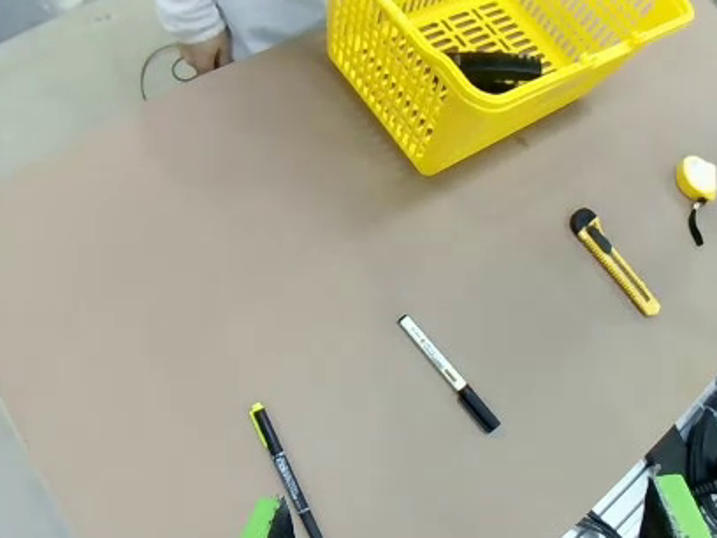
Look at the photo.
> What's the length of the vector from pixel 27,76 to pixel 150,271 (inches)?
About 54.6 in.
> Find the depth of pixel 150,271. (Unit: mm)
567 mm or so.
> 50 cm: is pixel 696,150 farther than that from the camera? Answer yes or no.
Yes
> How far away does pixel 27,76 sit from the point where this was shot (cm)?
About 159.1 cm from the camera.
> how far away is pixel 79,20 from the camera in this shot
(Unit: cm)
Close to 169.7 cm.
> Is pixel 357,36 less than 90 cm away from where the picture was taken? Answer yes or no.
Yes
